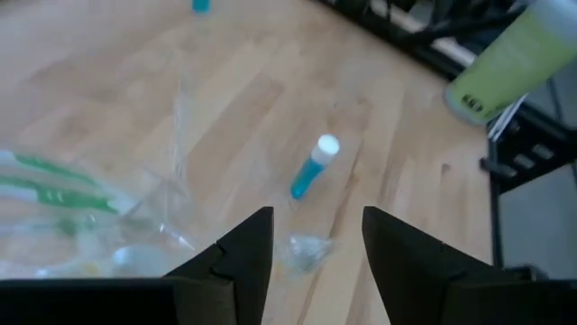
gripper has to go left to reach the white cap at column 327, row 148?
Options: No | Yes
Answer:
No
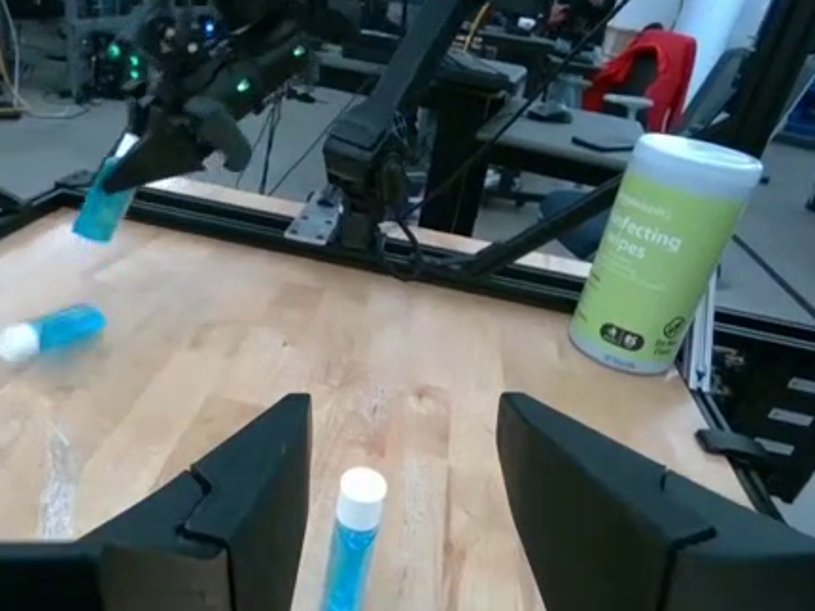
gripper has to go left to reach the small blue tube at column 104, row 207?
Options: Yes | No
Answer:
Yes
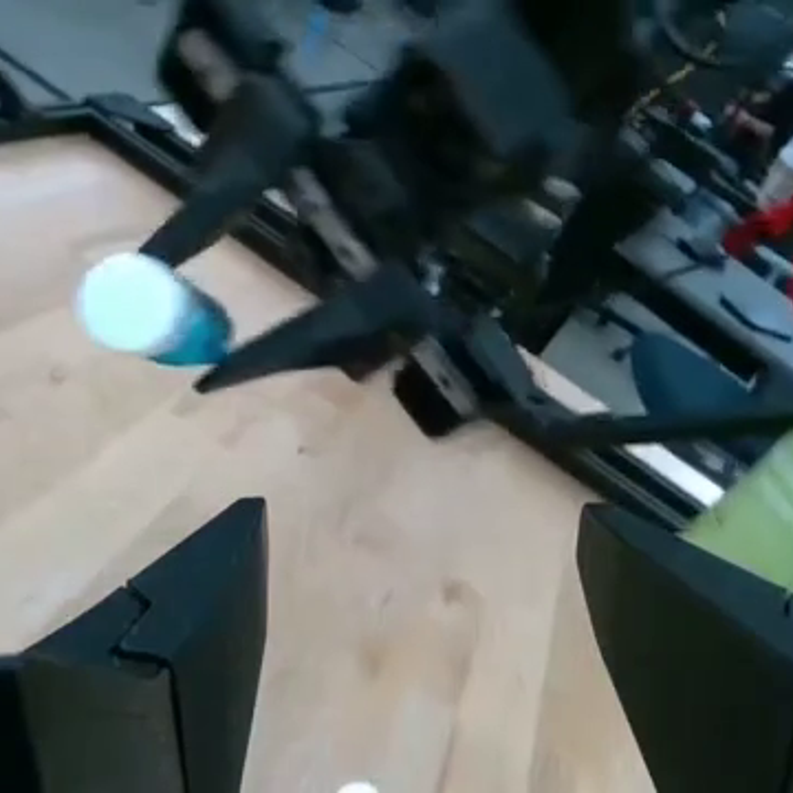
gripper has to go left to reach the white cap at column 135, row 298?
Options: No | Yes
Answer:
Yes
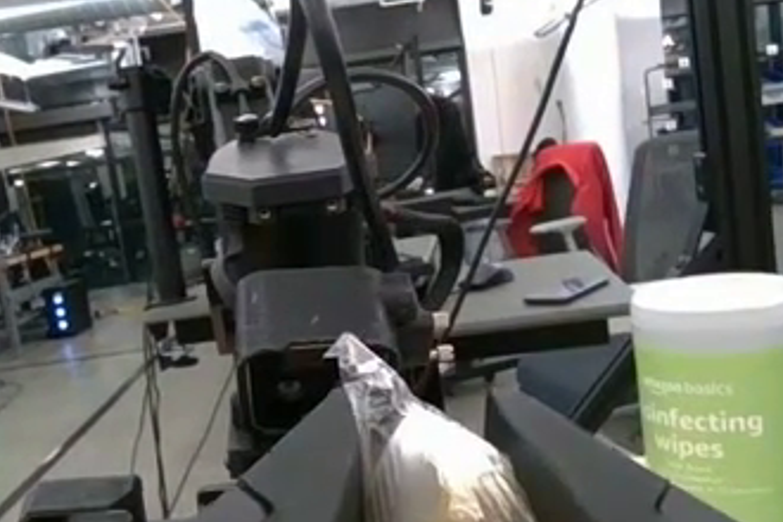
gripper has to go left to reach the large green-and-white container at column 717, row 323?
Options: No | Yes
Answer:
No
